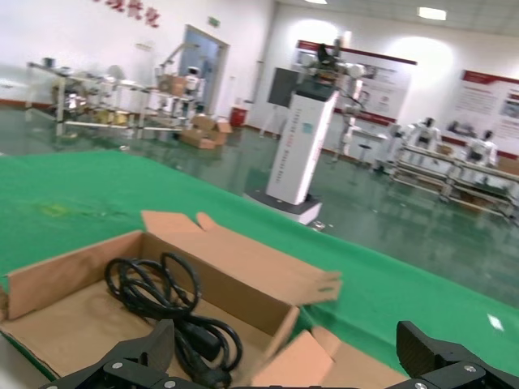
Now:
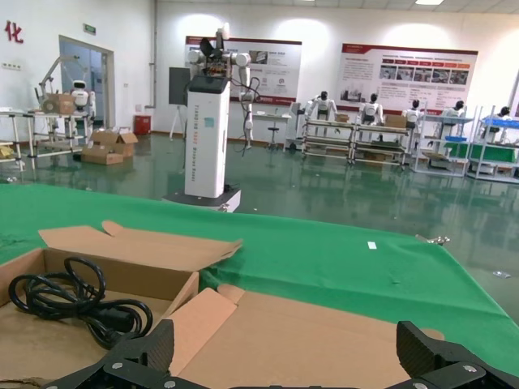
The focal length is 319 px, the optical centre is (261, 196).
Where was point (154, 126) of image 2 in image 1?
[248, 120]
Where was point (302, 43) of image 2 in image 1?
[417, 63]
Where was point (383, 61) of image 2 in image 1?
[509, 96]
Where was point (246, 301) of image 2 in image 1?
[343, 357]
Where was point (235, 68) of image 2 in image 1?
[346, 78]
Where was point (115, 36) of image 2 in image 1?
[233, 31]
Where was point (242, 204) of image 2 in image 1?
[319, 217]
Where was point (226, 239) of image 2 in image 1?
[319, 265]
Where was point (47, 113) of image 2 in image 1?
[161, 92]
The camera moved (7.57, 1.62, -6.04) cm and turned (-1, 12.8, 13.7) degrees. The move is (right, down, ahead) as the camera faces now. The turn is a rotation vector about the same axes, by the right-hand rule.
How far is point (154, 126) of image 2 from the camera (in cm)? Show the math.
Same point in image 1: (248, 120)
Lens distortion: small
Corrected for the turn = (248, 120) rotated by (1, -12.8, -13.7) degrees = (156, 125)
Disparity in x = 156 − 154 = 2 px, too small to triangulate
Depth by eye ≈ 719.3 cm
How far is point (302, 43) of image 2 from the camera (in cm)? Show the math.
Same point in image 1: (417, 63)
Lens distortion: small
Corrected for the turn = (417, 63) rotated by (1, -12.8, -13.7) degrees = (304, 43)
Disparity in x = 304 − 302 = 2 px, too small to triangulate
Depth by eye ≈ 640.0 cm
